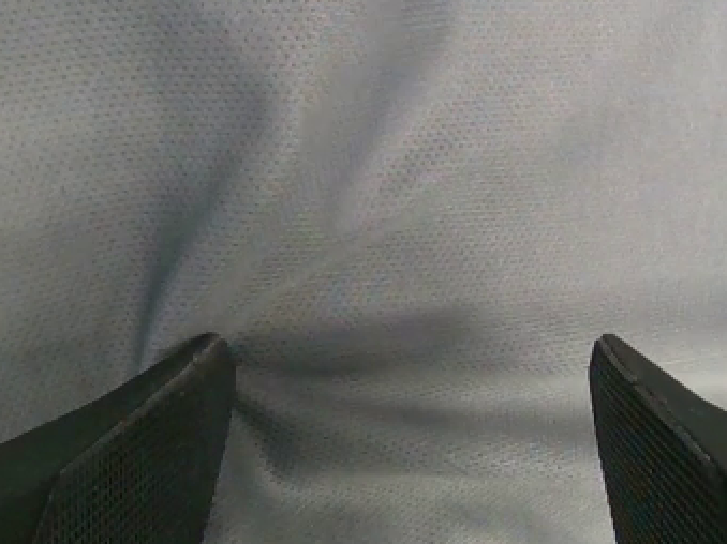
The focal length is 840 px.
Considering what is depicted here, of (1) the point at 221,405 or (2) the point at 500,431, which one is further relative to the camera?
(2) the point at 500,431

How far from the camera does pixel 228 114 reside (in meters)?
0.145

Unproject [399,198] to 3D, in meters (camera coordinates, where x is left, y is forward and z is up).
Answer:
(-0.007, 0.157, 0.014)

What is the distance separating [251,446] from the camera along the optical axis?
0.163m

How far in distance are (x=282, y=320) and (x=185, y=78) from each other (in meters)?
0.046

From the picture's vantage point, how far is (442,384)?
17.1 cm

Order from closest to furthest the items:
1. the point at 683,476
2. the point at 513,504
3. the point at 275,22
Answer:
the point at 683,476
the point at 275,22
the point at 513,504

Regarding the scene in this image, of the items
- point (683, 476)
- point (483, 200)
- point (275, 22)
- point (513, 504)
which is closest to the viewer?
point (683, 476)

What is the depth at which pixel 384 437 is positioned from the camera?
171mm

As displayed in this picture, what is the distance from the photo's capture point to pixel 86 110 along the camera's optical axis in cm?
13.8

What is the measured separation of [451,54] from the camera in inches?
6.02

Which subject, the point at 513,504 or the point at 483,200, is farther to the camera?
the point at 513,504

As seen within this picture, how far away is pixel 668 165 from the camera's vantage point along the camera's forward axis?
0.173 m

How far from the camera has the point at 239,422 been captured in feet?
0.526

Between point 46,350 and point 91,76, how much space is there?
0.047 metres

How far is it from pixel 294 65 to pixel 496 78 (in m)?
0.039

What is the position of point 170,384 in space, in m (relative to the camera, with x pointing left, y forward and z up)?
(0.027, 0.122, -0.016)

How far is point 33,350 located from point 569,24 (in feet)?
0.372

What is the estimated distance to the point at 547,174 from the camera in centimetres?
16.5

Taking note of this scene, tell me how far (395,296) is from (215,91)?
0.167 feet

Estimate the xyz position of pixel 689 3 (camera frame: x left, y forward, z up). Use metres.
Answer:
(-0.067, 0.164, 0.055)

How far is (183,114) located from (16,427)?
0.061 m

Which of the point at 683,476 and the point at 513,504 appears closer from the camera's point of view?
the point at 683,476
